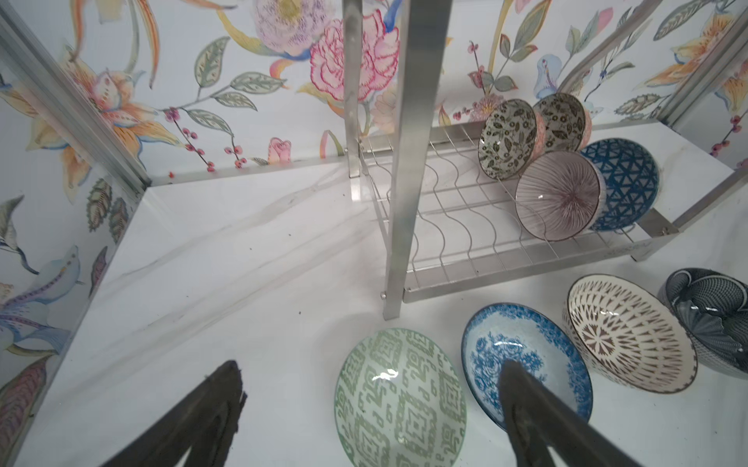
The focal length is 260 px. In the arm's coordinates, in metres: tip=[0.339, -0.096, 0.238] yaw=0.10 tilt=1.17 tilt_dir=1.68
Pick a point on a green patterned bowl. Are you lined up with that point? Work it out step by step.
Green patterned bowl: at (400, 396)
Going straight down, the gripper lands at: (370, 435)
Offset right in the image ~ 0.033 m
Offset up in the image ~ 0.033 m
Image right, in the arm's axes = (cos(yaw), sin(yaw)) = (cos(0.10), sin(0.10)) = (0.995, 0.100)
Image up, in the arm's axes = (-sin(yaw), cos(yaw)) = (-0.100, 0.995)
Move = offset right * image right + offset up * image up = 0.033 * (0.995, 0.100) + 0.033 * (-0.100, 0.995) = (0.030, 0.036) m
Target = tip + move = (0.339, -0.096) + (0.030, 0.036) = (0.369, -0.060) m
Distance to move = sqrt(0.030**2 + 0.036**2) = 0.047 m
Lined up (within 0.02 m)? 0.047 >= 0.02, so no
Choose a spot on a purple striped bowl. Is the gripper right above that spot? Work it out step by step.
Purple striped bowl: at (558, 193)
Going straight down, the gripper lands at: (370, 435)
Offset right in the image ~ 0.273 m
Offset up in the image ~ 0.254 m
Image right, in the arm's axes = (cos(yaw), sin(yaw)) = (cos(0.10), sin(0.10)) = (0.995, 0.100)
Image up, in the arm's axes = (-sin(yaw), cos(yaw)) = (-0.100, 0.995)
Move = offset right * image right + offset up * image up = 0.273 * (0.995, 0.100) + 0.254 * (-0.100, 0.995) = (0.246, 0.280) m
Target = tip + move = (0.339, -0.096) + (0.246, 0.280) = (0.585, 0.184) m
Distance to move = sqrt(0.246**2 + 0.280**2) = 0.373 m
Lined up (within 0.02 m)? 0.373 >= 0.02, so no
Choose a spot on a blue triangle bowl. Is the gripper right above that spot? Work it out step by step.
Blue triangle bowl: at (623, 182)
Going straight down, the gripper lands at: (370, 435)
Offset right in the image ~ 0.323 m
Offset up in the image ~ 0.231 m
Image right, in the arm's axes = (cos(yaw), sin(yaw)) = (cos(0.10), sin(0.10)) = (0.995, 0.100)
Image up, in the arm's axes = (-sin(yaw), cos(yaw)) = (-0.100, 0.995)
Move = offset right * image right + offset up * image up = 0.323 * (0.995, 0.100) + 0.231 * (-0.100, 0.995) = (0.298, 0.262) m
Target = tip + move = (0.339, -0.096) + (0.298, 0.262) = (0.637, 0.166) m
Distance to move = sqrt(0.298**2 + 0.262**2) = 0.397 m
Lined up (within 0.02 m)? 0.397 >= 0.02, so no
